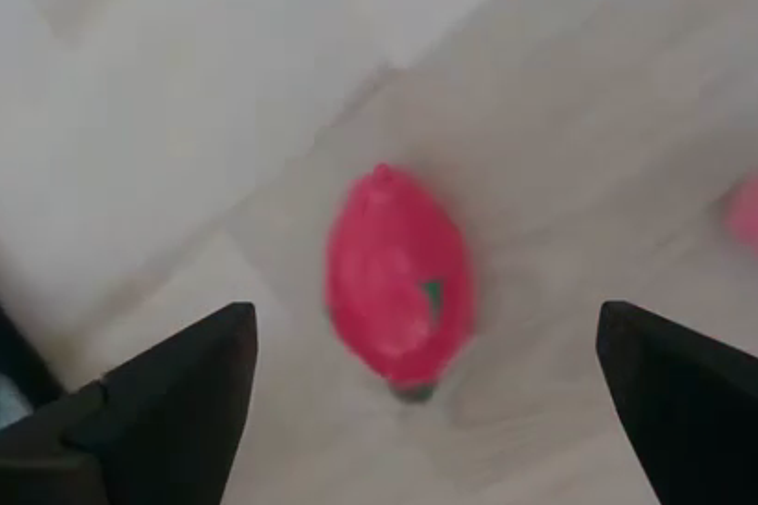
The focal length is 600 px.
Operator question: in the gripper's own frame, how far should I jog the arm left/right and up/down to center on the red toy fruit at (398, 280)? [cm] left by 0.4, down by 2.1
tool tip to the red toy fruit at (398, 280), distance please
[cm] 7.2
